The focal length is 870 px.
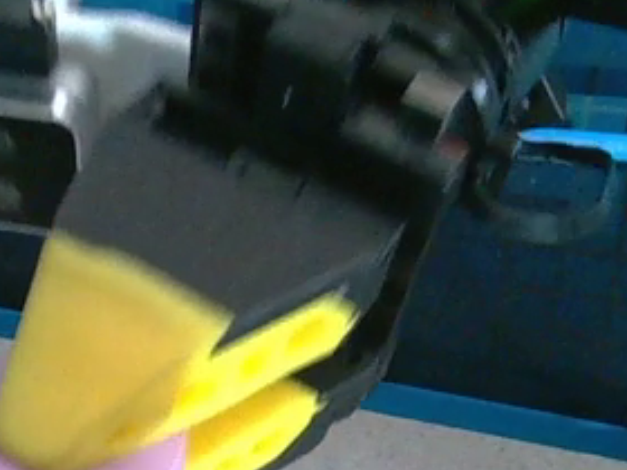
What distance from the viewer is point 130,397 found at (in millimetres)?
132

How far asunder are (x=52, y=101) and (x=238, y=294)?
0.292ft

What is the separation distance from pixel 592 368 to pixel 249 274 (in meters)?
0.609

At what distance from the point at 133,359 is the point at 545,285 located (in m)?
0.594

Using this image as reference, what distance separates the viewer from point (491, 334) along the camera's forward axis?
0.715 m

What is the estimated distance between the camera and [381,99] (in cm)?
17.3

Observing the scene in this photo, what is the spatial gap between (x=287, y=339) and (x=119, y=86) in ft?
0.297

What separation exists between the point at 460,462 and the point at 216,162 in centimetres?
51.2

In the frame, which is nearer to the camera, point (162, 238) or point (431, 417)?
point (162, 238)

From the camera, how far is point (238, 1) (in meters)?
0.173

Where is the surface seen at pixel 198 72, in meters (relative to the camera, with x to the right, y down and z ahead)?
(-0.025, -0.034, 0.184)

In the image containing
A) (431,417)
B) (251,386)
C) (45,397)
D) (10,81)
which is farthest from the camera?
(431,417)

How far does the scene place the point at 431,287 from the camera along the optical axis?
0.717 metres

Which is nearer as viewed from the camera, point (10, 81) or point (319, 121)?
point (319, 121)

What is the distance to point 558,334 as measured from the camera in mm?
701

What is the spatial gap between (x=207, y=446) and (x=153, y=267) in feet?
0.150

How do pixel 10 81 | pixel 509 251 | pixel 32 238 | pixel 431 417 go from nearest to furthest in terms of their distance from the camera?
1. pixel 10 81
2. pixel 509 251
3. pixel 431 417
4. pixel 32 238

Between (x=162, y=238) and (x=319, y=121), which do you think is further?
(x=319, y=121)

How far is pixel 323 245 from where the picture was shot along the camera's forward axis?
15.0 cm

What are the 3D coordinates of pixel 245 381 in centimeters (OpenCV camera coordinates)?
(-1.2, 2.6, 15.2)

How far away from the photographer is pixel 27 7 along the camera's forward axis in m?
0.199

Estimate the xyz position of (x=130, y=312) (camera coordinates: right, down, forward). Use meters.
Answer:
(-0.029, 0.012, 0.134)

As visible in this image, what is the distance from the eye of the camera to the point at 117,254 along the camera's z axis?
14.0 centimetres
